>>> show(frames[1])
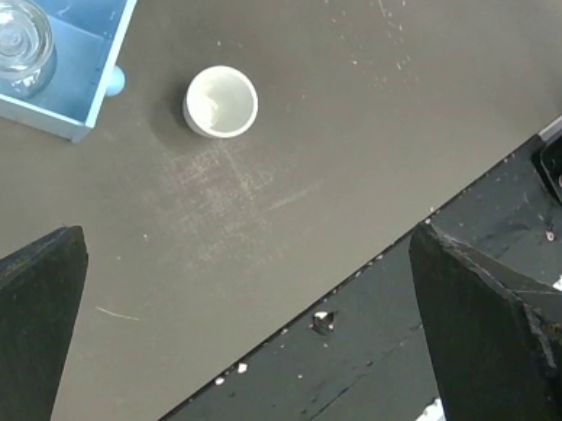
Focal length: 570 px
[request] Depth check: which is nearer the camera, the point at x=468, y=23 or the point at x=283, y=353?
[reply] the point at x=283, y=353
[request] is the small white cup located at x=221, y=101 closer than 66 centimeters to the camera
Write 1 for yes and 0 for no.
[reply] 1
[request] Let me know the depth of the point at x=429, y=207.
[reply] about 46.0 centimeters
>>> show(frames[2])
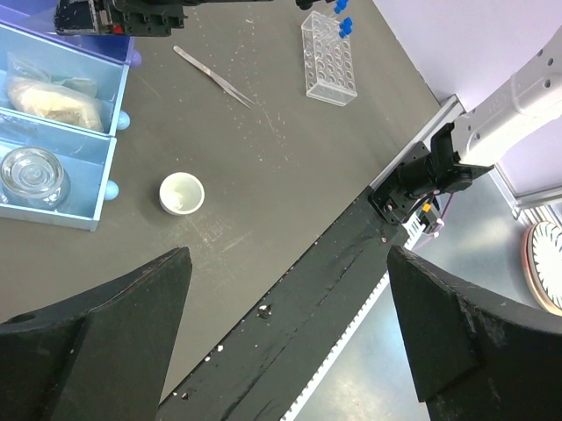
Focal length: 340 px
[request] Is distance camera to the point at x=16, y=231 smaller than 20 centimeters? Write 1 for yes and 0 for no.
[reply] 0
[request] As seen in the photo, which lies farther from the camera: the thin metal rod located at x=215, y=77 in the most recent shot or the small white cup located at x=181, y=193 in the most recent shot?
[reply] the thin metal rod
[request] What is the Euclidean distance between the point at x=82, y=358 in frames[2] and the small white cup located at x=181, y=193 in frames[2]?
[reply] about 32.2 centimeters
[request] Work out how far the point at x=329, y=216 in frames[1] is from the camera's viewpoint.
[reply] about 41.8 centimeters
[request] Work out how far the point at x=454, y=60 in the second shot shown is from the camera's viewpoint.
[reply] about 73.4 centimeters
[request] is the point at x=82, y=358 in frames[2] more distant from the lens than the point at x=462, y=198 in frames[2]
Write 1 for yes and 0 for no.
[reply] 0
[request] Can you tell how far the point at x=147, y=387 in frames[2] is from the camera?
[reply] about 10.5 centimeters
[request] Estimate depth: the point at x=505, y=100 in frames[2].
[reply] about 38.0 centimeters
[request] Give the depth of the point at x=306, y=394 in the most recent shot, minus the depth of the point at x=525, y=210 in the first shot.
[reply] -8.7 centimeters
